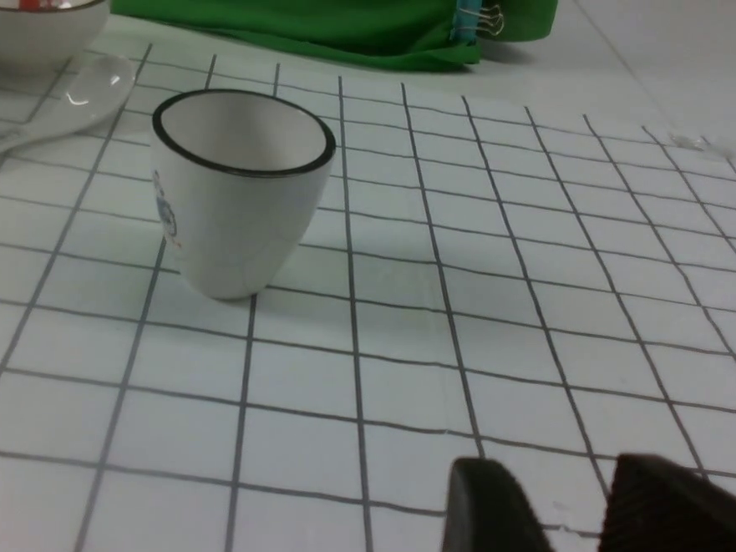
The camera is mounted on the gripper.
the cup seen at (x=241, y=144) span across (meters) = 0.068
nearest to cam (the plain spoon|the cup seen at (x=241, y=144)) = cup
